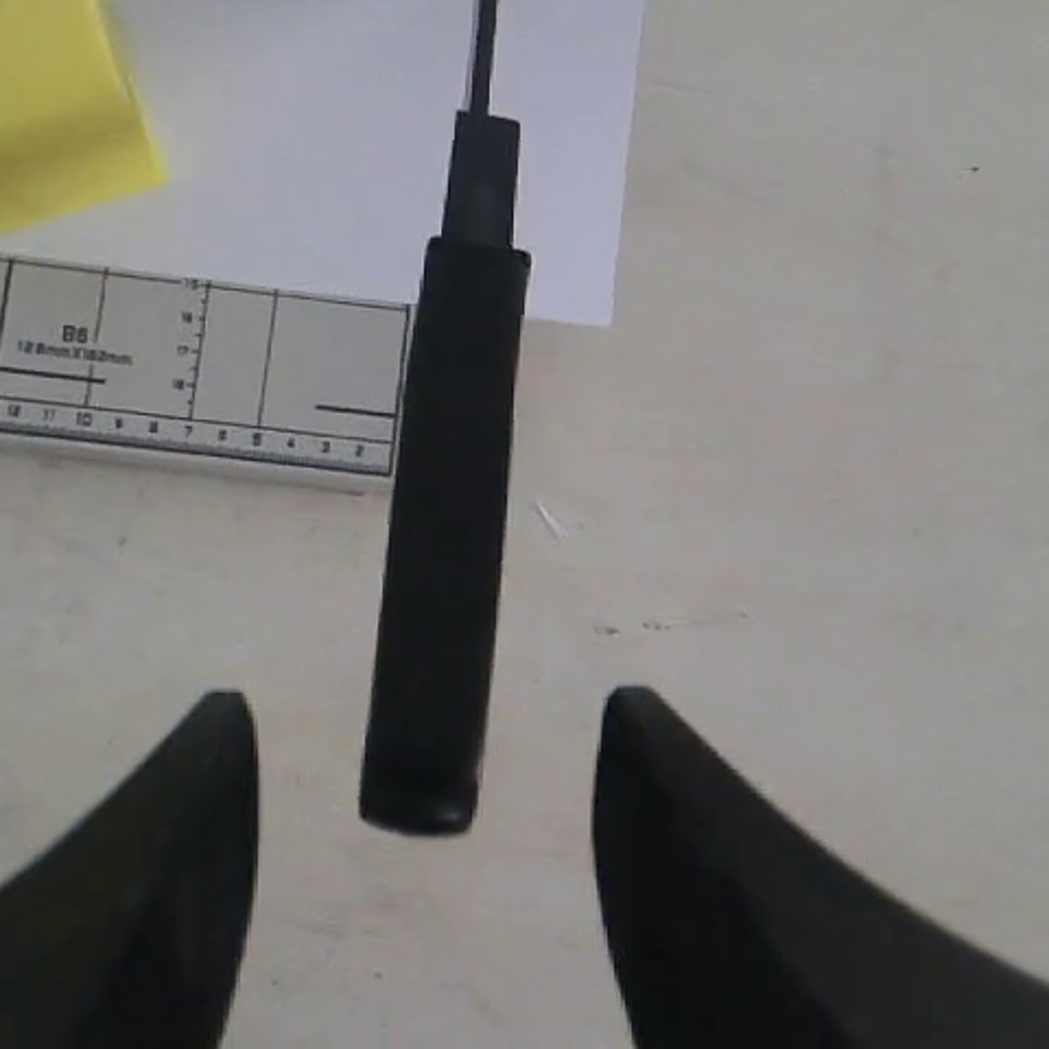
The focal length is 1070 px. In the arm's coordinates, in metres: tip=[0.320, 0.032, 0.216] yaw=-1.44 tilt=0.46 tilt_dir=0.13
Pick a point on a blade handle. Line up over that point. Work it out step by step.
Blade handle: at (451, 549)
Going straight down, the gripper lands at: (423, 719)
Gap right in the picture ≈ 0.004 m
Gap up in the picture ≈ 0.026 m
Picture right, in the arm's axes = (cos(yaw), sin(yaw)) = (cos(-1.44), sin(-1.44)) = (0.130, -0.991)
Picture up, in the arm's axes = (-sin(yaw), cos(yaw)) = (0.991, 0.130)
Move = gap right × picture right + gap up × picture up = 0.004 × (0.130, -0.991) + 0.026 × (0.991, 0.130) = (0.026, -0.001) m
Target = tip + move = (0.320, 0.032) + (0.026, -0.001) = (0.346, 0.031) m
Length of the move = √(0.026² + (-0.001)²) = 0.026 m
Lined up before the move (within 0.02 m)? 0.026 ≥ 0.02, so no
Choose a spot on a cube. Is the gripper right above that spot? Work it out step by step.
Cube: at (3, 97)
Going straight down, the gripper lands at: (423, 719)
Gap right in the picture ≈ -0.103 m
Gap up in the picture ≈ 0.137 m
Picture right, in the arm's axes = (cos(yaw), sin(yaw)) = (cos(-1.44), sin(-1.44)) = (0.130, -0.991)
Picture up, in the arm's axes = (-sin(yaw), cos(yaw)) = (0.991, 0.130)
Move = gap right × picture right + gap up × picture up = -0.103 × (0.130, -0.991) + 0.137 × (0.991, 0.130) = (0.122, 0.120) m
Target = tip + move = (0.320, 0.032) + (0.122, 0.120) = (0.442, 0.152) m
Length of the move = √(0.122² + 0.120²) = 0.171 m
Lined up (within 0.02 m)? 0.171 ≥ 0.02, so no
